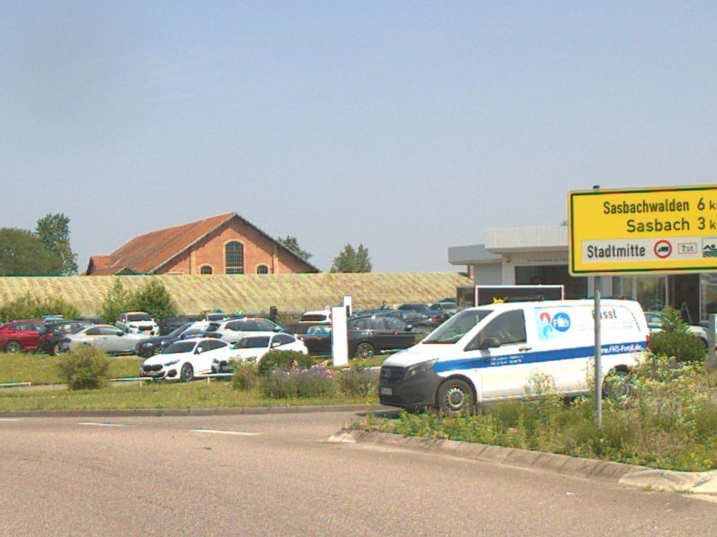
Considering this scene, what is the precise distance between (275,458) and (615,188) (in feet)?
16.9

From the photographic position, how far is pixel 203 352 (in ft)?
149

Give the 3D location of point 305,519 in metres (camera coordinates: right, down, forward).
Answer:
(-0.42, 1.88, 9.85)

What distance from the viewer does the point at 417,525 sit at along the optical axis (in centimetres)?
967

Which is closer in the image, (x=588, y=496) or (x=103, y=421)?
(x=588, y=496)

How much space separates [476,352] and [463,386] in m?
0.60

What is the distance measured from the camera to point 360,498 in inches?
440

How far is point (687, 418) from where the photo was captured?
13537 millimetres

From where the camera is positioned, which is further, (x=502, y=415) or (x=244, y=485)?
(x=502, y=415)

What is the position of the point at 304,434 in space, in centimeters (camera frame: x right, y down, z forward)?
(-78, 229, 1815)

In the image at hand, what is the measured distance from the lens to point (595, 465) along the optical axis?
13.5 meters

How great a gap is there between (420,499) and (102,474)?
3769 mm

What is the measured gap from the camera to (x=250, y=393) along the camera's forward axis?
26936 mm

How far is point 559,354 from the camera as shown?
2206cm

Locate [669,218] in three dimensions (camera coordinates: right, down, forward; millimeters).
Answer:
(3719, -566, 15414)

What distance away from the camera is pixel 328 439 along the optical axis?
56.2ft

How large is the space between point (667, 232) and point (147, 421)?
32.2 ft

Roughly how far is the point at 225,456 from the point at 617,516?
19.4 ft

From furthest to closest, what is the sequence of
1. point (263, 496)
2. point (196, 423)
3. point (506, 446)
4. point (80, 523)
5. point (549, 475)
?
point (196, 423), point (506, 446), point (549, 475), point (263, 496), point (80, 523)

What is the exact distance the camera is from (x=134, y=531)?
30.2 ft

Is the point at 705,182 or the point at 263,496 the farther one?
the point at 705,182

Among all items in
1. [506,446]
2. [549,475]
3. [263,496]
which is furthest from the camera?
[506,446]

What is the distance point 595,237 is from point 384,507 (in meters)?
6.00
